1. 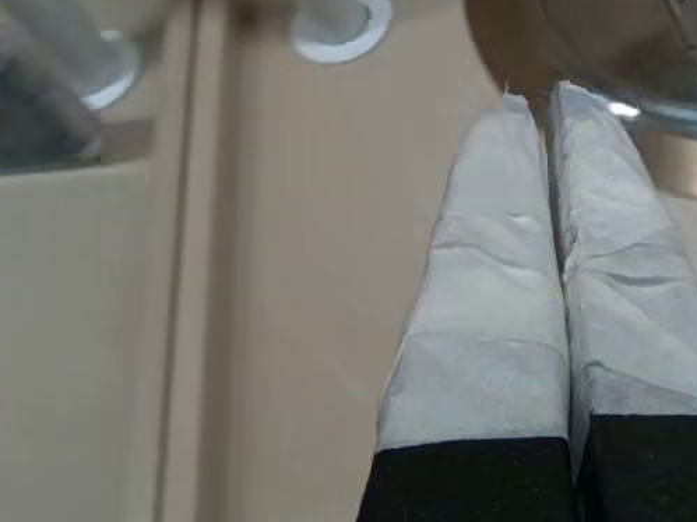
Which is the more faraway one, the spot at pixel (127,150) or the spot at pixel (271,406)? the spot at pixel (127,150)
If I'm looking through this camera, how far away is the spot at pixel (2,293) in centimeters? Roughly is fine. 48 cm
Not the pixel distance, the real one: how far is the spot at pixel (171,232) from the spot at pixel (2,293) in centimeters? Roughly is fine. 10 cm
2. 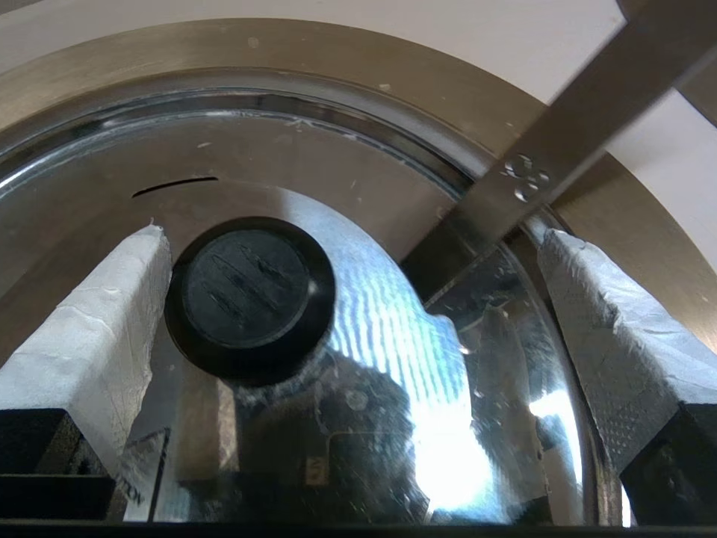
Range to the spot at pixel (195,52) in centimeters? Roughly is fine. 17 cm
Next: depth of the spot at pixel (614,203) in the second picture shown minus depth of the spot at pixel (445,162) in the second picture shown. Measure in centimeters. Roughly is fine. 3 cm
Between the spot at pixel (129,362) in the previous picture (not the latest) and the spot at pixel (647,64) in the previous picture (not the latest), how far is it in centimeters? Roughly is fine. 29 cm
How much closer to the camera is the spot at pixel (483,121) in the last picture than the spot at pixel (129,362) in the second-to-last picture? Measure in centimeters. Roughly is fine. 28 cm
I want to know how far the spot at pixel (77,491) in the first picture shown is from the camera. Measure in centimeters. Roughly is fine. 42 cm
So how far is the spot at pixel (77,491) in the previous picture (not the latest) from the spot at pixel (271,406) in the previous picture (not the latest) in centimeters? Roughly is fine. 9 cm
